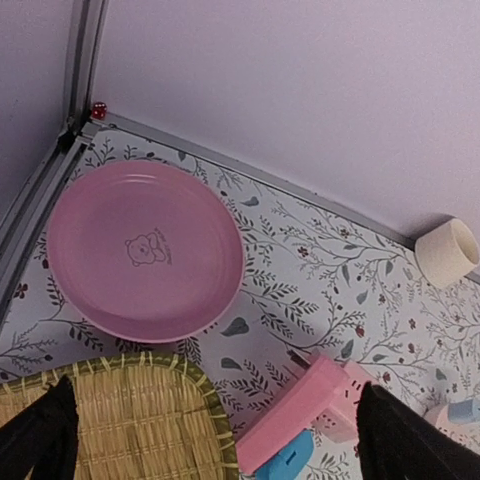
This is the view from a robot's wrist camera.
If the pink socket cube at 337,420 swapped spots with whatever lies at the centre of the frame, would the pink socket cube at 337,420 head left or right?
left
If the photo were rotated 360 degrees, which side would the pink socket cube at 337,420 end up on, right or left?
right
